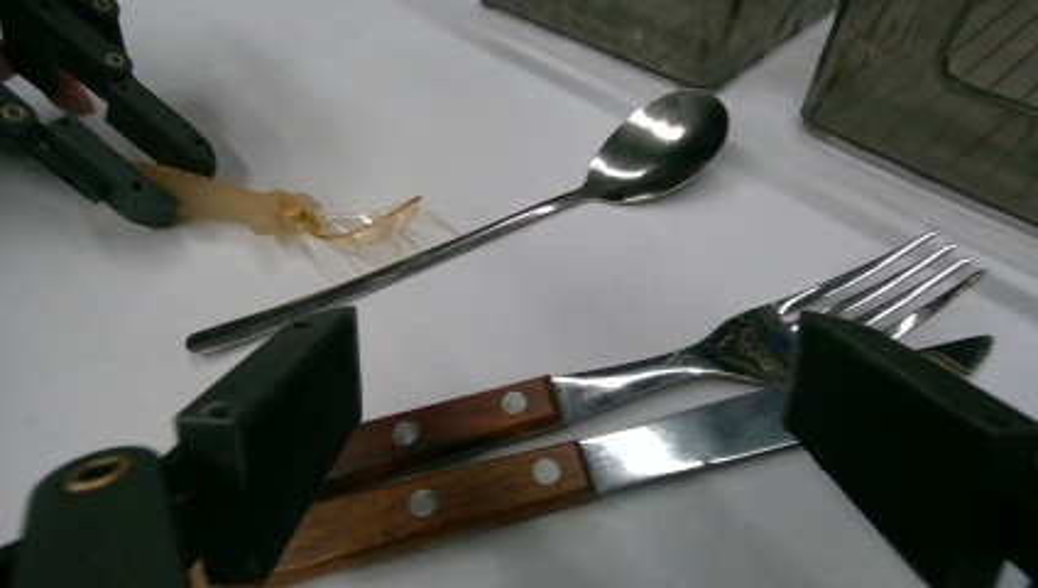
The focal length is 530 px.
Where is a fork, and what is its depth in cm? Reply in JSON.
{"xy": [410, 439], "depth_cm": 12.3}
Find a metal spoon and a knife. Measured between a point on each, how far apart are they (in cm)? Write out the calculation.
Metal spoon: at (669, 140), depth ~ 17.0 cm
Knife: at (361, 525), depth ~ 11.2 cm
Offset in the image plane ~ 12.8 cm
Depth offset = 17.0 - 11.2 = 5.8 cm
Straight-line distance = sqrt(offset in the image plane**2 + depth offset**2) = sqrt(12.8**2 + 5.8**2) = 14.1 cm
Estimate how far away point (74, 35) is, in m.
0.18
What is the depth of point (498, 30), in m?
0.26
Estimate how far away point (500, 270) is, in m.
0.16
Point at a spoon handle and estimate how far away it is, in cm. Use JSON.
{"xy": [253, 324], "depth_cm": 16.0}
